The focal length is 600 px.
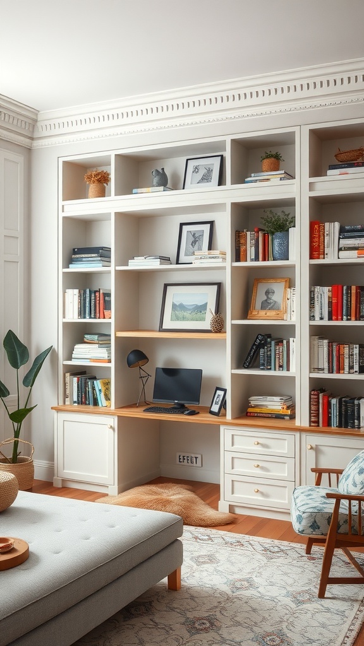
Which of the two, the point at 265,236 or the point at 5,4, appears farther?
the point at 265,236

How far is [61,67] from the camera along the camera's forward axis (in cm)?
397

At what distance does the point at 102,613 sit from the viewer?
2434mm

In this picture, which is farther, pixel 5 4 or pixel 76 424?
pixel 76 424

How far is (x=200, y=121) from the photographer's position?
440cm

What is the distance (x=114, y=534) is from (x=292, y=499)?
1.15 m

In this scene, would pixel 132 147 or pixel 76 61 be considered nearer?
pixel 76 61

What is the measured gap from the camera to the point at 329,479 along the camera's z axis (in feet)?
11.4

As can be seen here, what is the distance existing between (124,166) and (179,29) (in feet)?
5.11

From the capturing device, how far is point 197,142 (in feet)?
14.5

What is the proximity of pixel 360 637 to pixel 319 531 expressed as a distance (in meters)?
0.54

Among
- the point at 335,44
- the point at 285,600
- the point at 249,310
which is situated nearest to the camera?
the point at 285,600

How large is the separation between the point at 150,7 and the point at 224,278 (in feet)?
6.80

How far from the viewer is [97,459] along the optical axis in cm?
475

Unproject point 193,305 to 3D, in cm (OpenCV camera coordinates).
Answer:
(9, -14, 470)

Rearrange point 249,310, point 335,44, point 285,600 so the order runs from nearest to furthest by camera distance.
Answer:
1. point 285,600
2. point 335,44
3. point 249,310

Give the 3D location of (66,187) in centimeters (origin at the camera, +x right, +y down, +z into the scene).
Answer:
(-97, -114, 505)

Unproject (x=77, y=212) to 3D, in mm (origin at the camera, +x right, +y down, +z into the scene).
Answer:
(-858, -910, 4914)

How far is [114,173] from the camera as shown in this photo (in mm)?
4750

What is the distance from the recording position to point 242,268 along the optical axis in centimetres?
441

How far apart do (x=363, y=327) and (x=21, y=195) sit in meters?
2.99

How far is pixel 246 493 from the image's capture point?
4.18m

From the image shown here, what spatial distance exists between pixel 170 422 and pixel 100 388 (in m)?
0.69
